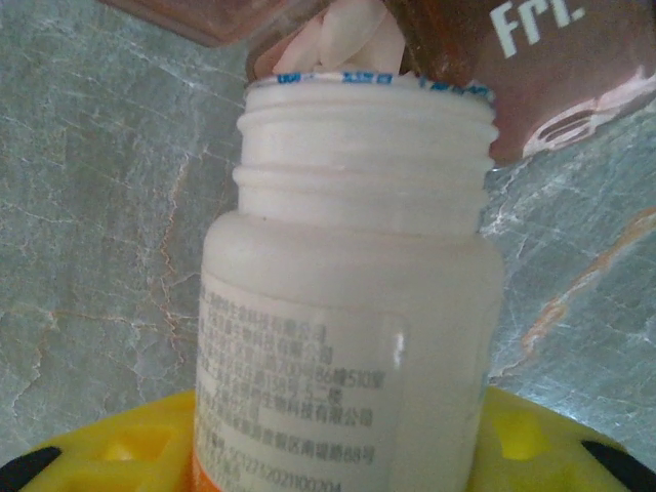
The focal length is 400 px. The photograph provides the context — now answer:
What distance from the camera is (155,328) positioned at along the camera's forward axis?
0.147 metres

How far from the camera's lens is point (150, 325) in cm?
14.6

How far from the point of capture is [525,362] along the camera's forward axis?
0.123m

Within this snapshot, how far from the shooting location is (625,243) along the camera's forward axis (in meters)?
0.096

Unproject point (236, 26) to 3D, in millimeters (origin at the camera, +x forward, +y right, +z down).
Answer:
(60, -13, -33)

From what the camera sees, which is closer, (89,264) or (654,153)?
(654,153)

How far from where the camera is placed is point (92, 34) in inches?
3.60

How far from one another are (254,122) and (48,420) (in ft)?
0.732

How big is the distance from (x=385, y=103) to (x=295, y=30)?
25mm

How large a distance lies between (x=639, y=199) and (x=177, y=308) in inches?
5.29

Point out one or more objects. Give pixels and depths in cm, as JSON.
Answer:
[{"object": "dark reddish-brown containers", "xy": [533, 72], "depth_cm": 6.0}, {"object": "small white bottle", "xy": [349, 308], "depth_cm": 5.0}]

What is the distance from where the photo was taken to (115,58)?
0.094m

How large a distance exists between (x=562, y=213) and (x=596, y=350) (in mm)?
48

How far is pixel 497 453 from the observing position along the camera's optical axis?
0.061 metres

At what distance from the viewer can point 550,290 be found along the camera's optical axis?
0.352 feet

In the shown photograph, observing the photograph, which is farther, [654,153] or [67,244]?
[67,244]

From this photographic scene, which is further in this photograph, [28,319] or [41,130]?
[28,319]

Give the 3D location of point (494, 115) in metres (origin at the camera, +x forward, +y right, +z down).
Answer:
(0.064, 0.028, -0.021)
